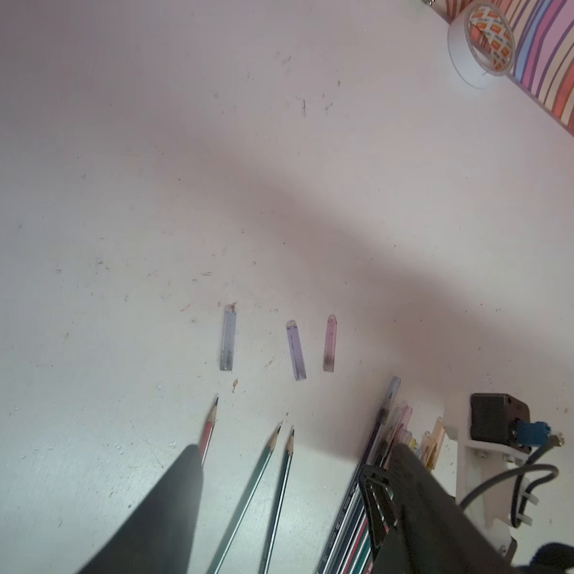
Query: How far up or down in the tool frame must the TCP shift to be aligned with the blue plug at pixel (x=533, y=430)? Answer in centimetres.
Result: 8.8 cm down
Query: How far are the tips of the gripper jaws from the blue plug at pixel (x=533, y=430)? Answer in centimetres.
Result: Approximately 19.7 cm
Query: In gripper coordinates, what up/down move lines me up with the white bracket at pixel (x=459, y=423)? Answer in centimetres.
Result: 10.5 cm down
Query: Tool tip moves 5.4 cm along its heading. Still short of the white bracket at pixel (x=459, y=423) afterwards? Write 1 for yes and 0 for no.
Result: 1
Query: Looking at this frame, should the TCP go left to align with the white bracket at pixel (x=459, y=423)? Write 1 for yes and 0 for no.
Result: 0
